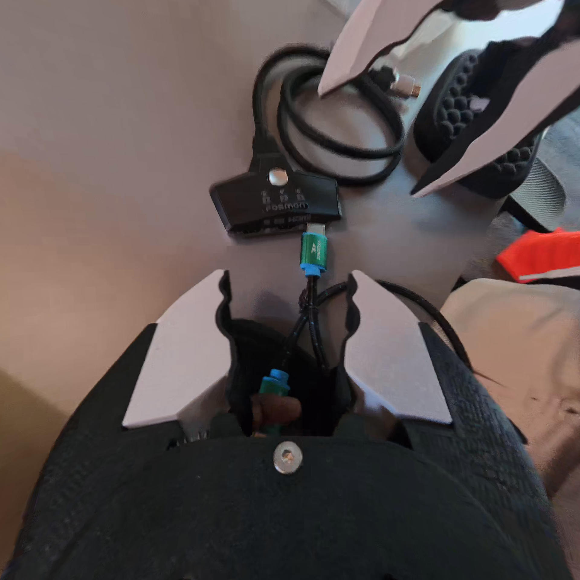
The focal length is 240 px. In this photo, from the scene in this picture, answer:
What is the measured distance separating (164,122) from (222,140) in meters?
0.048

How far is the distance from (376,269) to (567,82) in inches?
5.24

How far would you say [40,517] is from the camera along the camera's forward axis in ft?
0.147

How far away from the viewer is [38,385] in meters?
0.142

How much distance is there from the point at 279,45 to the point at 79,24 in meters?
0.175

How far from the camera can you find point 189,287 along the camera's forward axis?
0.564 ft

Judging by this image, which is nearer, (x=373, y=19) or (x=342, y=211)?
(x=373, y=19)

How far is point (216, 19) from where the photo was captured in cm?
23.8

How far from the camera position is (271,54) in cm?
22.3

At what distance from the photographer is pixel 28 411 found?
0.453 feet

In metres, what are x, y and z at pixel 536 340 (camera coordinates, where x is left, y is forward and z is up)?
(-0.171, 0.168, -0.035)

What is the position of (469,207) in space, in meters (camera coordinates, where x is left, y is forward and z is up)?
(-0.176, 0.238, 0.081)

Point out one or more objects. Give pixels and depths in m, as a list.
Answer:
- pale tabletop [110, 156]: 0.185 m
- green metal plug [314, 249]: 0.174 m

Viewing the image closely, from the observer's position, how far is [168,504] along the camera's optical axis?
4.3 cm

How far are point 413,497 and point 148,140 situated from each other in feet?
0.838

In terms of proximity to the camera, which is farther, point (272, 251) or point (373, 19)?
point (272, 251)

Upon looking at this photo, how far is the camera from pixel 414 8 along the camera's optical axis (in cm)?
10.1
